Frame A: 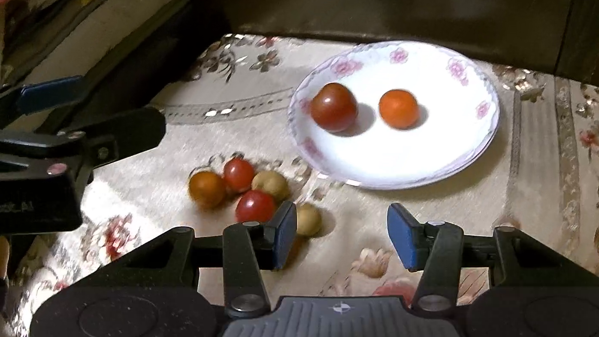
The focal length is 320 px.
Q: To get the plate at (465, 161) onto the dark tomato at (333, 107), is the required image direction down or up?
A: Up
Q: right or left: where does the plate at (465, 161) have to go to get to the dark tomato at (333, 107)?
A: Left
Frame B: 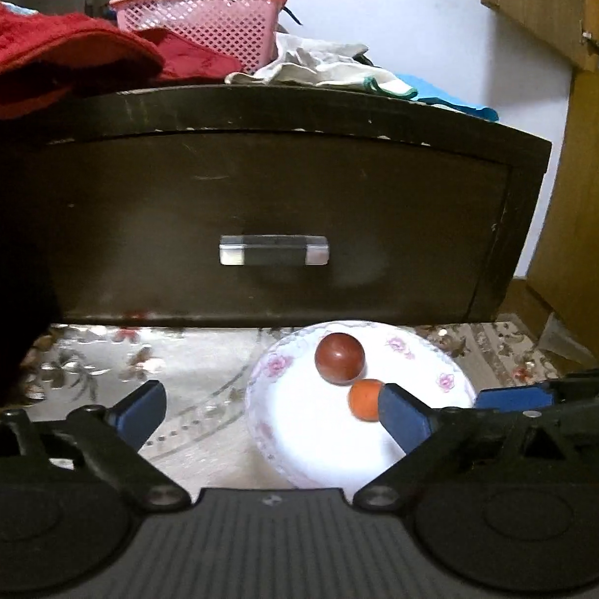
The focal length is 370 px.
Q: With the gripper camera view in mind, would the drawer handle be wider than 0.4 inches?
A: Yes
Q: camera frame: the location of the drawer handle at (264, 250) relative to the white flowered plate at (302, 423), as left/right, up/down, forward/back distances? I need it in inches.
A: Left by 1.2 inches / up by 5.3 inches / forward by 1.3 inches
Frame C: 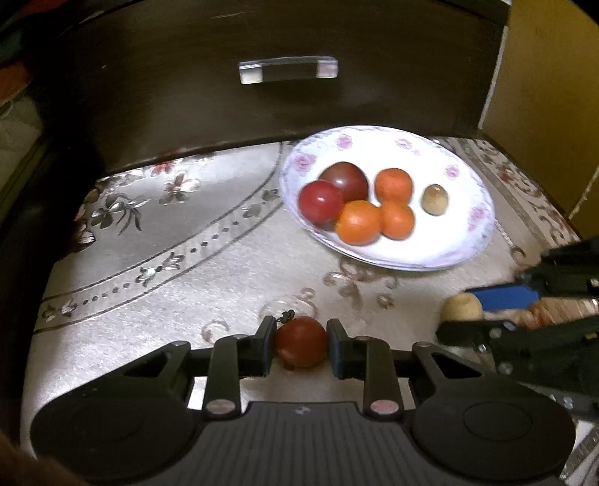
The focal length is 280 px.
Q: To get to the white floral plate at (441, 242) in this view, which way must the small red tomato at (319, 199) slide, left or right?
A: Right
